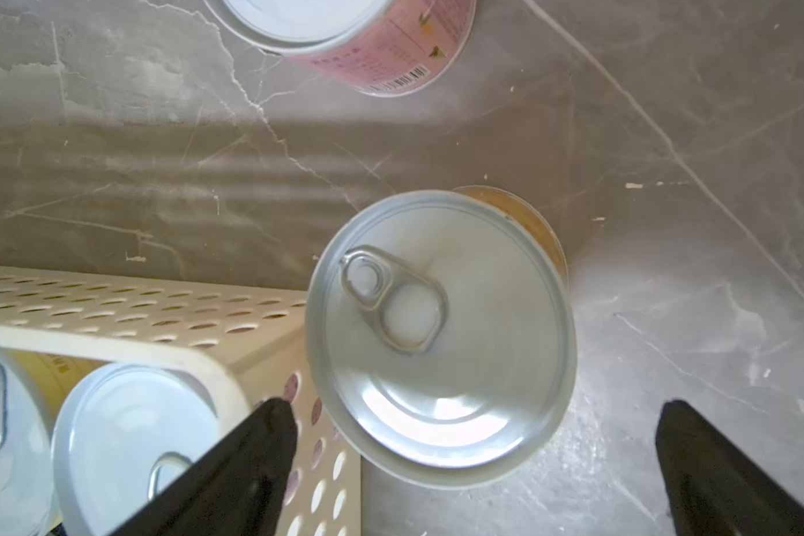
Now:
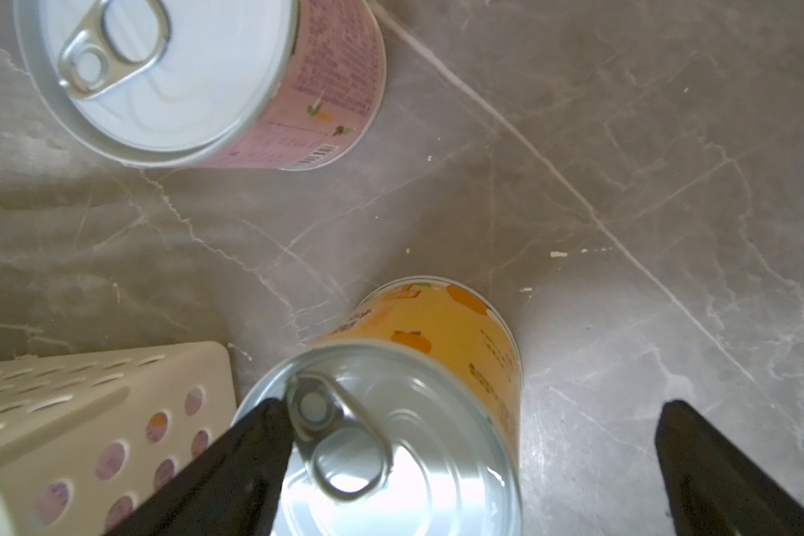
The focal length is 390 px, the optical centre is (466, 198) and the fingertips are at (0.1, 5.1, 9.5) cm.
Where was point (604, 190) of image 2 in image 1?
[684, 124]
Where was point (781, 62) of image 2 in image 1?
out of view
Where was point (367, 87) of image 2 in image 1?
[461, 13]
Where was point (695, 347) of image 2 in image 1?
[769, 285]
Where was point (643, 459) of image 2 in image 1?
[706, 392]
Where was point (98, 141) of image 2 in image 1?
[242, 31]
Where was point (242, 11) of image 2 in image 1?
out of view
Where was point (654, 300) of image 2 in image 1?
[729, 235]
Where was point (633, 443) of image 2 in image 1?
[698, 375]
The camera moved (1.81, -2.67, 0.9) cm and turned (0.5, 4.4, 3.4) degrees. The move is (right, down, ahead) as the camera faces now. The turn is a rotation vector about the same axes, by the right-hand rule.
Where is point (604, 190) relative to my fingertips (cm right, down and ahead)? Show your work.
Same point in image 1: (684, 124)
Lens distortion: small
Without the rotation = (684, 124) rotated by (-0.5, -4.4, -3.4) degrees = (642, 119)
Disparity in y = 119 - 190 = -71 px
Pixels from centre = 119 - 198 = -79 px
Depth = (focal length * move down - pixels from centre * move ahead) / disparity = (390 * (-2.67) - (-79) * 0.9) / (-71) = (-1041.3 - (-71.1)) / (-71) = -970.2 / (-71) = 13.7 cm
Right of the camera = (x - centre x) * depth / focal length = (604 - 466) * 13.7 / 390 = 4.8 cm
Down from the camera = (y - centre y) * depth / focal length = (190 - 198) * 13.7 / 390 = -0.3 cm
From the fingertips = (right, down, depth) - fingertips = (4.8, -0.3, 13.7) - (0.1, 5.1, 9.5) = (4.7, -5.4, 4.2) cm
Between the fingers? no
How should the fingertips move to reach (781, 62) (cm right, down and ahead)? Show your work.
Same point in image 1: out of view, so can't triangulate
Estimated depth ~ 13.7 cm
Right of the camera ~ 11.1 cm
Down from the camera ~ -4.5 cm
From the fingertips = (right, down, depth) - fingertips = (11.1, -4.5, 13.7) - (0.1, 5.1, 9.5) = (11.0, -9.6, 4.2) cm
Between the fingers? no
